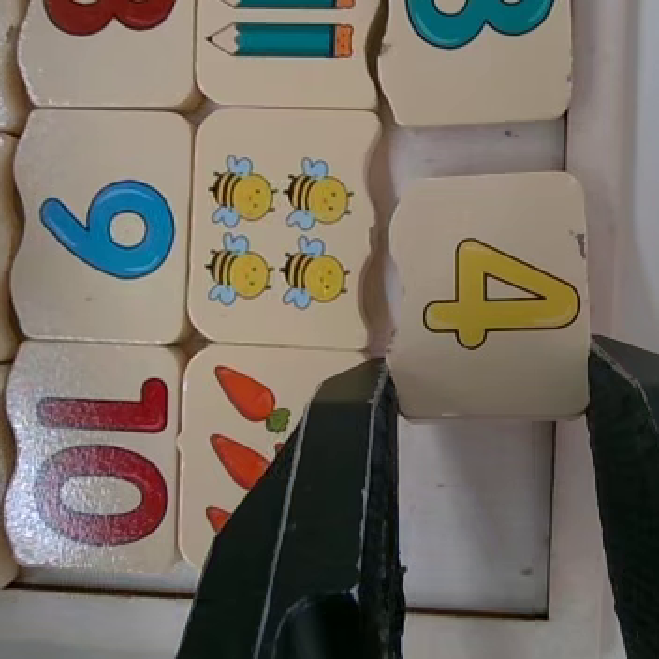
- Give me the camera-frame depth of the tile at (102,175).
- 110 millimetres
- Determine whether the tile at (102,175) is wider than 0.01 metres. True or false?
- true
